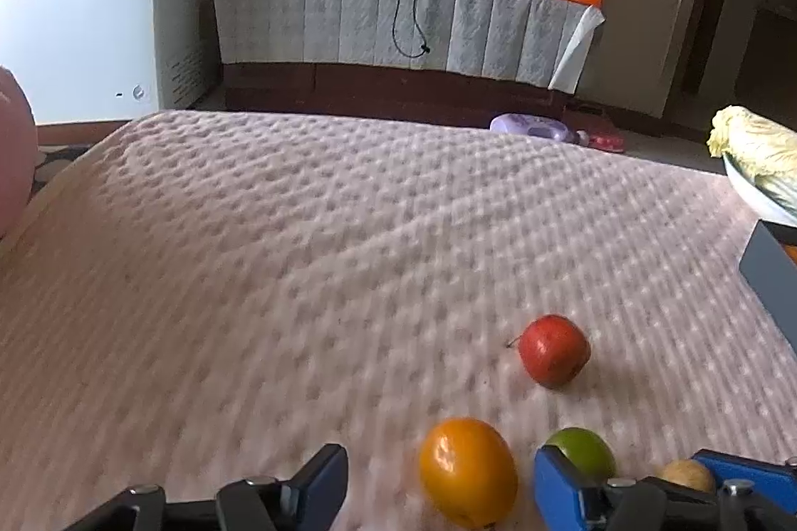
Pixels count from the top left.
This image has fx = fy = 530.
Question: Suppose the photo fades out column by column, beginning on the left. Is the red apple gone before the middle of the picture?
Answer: no

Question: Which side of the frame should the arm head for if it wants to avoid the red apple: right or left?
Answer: left

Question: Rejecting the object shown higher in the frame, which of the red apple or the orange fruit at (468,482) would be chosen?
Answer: the orange fruit

